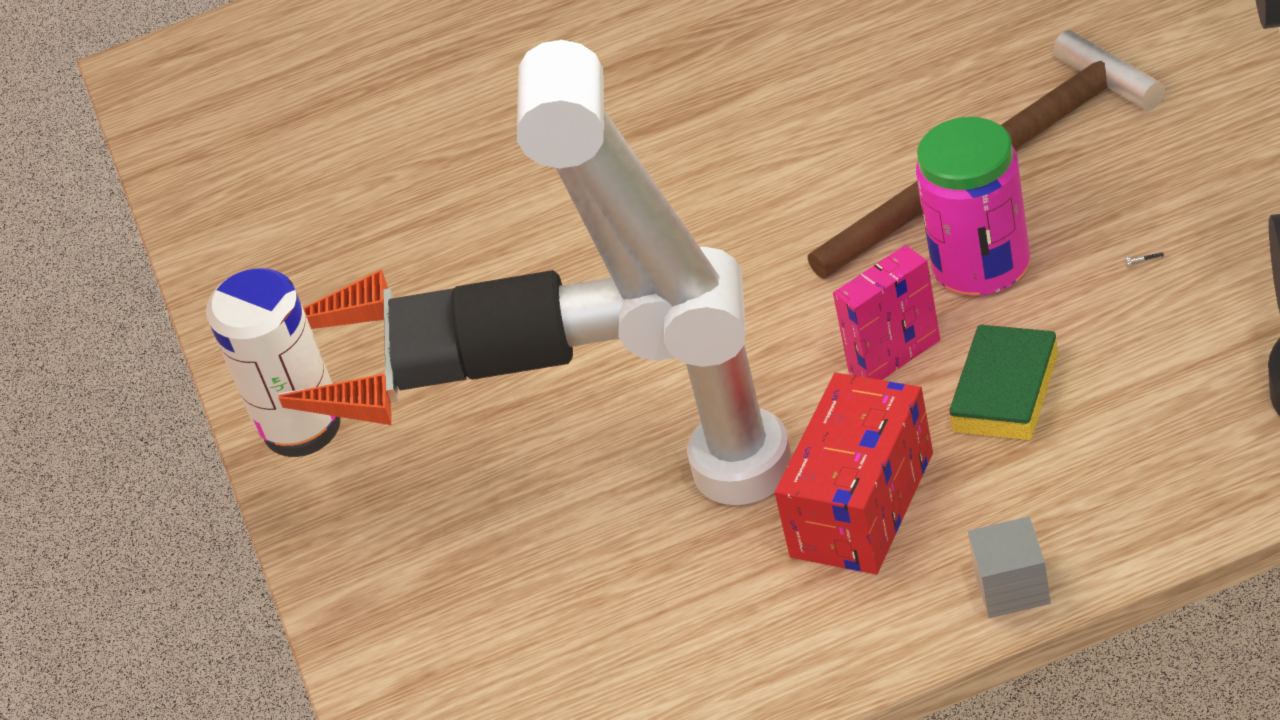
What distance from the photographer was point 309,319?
206.3 centimetres

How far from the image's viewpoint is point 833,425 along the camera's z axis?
2.046 metres

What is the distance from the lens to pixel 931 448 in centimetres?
210.2

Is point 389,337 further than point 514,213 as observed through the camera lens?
No

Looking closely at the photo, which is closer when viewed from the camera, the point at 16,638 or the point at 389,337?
the point at 389,337

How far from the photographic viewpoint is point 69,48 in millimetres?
4158

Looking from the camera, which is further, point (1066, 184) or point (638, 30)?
point (638, 30)

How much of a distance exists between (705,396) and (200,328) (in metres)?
0.544

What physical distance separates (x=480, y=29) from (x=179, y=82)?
11.69 inches

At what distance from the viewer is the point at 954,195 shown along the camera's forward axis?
84.40 inches

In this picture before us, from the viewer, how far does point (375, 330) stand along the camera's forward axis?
2333 mm

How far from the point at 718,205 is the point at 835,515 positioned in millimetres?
443

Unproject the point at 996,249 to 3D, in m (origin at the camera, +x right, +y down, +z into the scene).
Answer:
(0.283, -0.088, 2.181)

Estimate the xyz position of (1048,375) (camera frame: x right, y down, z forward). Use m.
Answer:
(0.317, 0.012, 2.130)

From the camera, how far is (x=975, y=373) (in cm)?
212.5

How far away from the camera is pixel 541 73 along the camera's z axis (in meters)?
1.858

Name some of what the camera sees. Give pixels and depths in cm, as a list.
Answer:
- box (887, 315): 213.7 cm

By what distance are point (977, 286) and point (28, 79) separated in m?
2.283
